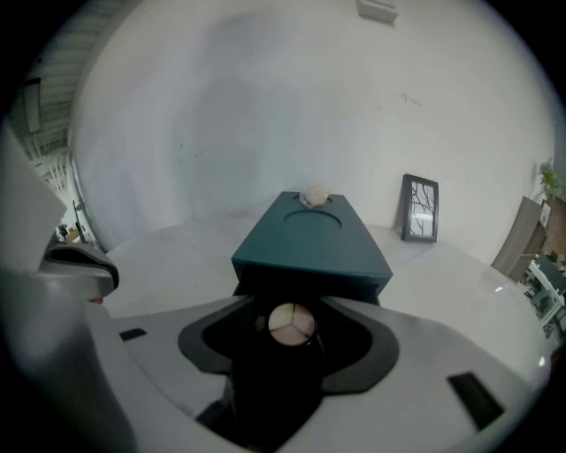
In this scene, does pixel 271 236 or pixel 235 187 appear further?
pixel 235 187

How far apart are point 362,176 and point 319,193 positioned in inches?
5.43

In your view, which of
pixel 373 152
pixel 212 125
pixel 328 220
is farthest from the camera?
pixel 212 125

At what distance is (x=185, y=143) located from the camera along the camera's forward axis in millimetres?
292

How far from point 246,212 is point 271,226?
219 millimetres

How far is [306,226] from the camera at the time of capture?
0.548 ft

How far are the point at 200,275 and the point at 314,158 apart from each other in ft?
1.022

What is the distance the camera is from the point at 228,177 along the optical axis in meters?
0.324

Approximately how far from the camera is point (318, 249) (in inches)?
5.11

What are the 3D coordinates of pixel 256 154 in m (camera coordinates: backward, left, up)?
(-0.286, 0.065, 0.172)

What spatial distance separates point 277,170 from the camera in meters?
0.297

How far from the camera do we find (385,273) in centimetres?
9.7

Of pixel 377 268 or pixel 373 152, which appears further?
pixel 373 152

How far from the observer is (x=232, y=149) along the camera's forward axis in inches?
11.30

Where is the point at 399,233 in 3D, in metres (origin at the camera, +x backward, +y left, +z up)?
(-0.280, -0.293, -0.013)

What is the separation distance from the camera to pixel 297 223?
176 mm

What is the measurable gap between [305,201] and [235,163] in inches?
8.21
